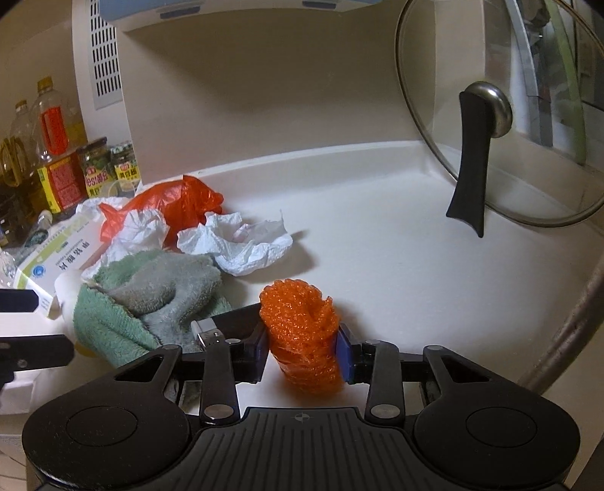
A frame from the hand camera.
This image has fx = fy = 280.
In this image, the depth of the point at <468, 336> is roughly 18.1 cm.
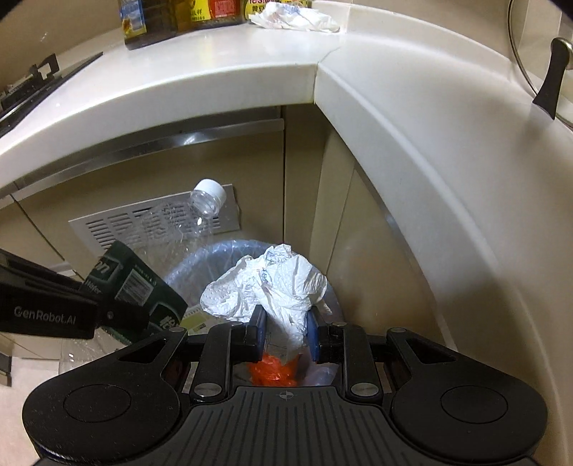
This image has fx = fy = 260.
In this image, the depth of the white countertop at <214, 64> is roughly 18.6 cm.
